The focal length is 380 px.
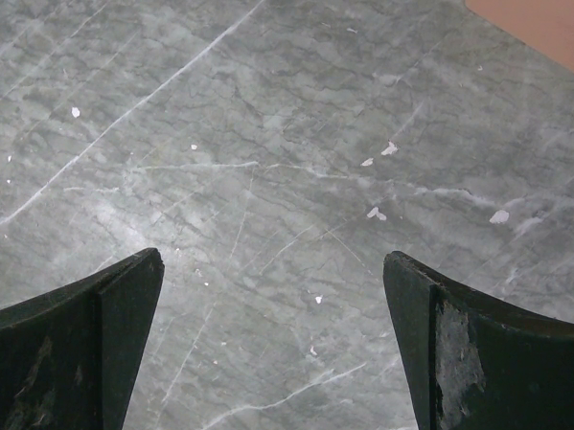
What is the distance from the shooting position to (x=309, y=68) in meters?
0.24

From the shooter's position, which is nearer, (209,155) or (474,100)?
(474,100)

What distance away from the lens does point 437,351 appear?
0.333 feet

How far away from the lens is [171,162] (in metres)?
0.26

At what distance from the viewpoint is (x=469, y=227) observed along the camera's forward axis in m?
0.23

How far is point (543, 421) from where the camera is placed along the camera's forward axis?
65mm

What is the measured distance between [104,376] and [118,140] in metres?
0.21

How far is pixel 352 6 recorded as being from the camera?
0.24m

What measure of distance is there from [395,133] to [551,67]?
0.10m

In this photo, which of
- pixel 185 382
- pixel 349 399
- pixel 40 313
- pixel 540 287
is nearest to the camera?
pixel 40 313

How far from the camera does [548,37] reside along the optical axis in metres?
0.21

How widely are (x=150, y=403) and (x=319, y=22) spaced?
29.4 centimetres

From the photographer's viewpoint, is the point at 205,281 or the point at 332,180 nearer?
the point at 332,180

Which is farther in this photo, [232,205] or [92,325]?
[232,205]

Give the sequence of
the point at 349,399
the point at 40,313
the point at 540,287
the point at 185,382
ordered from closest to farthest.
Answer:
the point at 40,313 < the point at 540,287 < the point at 349,399 < the point at 185,382

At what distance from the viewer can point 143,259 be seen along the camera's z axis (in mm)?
128

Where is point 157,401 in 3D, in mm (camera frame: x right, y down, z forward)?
(-96, 138, 278)

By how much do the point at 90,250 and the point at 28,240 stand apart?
0.06m

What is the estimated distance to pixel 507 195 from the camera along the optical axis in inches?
8.88

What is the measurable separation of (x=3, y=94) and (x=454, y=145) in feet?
1.09

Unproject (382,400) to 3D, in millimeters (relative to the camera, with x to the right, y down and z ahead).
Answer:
(63, 122, 247)

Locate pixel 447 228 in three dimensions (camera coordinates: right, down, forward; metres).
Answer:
(0.099, 0.008, 0.233)

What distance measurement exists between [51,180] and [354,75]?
235 millimetres
